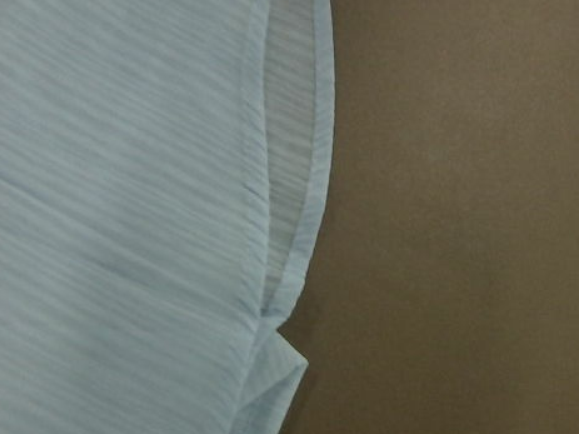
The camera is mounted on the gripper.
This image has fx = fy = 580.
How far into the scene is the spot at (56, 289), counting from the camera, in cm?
Around 21.0 centimeters.
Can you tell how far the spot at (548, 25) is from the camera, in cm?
It's roughly 25.0 centimeters from the lens.
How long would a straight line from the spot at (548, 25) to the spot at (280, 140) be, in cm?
That's roughly 13.1 centimeters.
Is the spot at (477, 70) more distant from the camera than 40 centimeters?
No
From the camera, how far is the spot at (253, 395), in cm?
Somewhere near 20.5 centimeters.
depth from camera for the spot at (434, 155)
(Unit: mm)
About 233 millimeters from the camera.
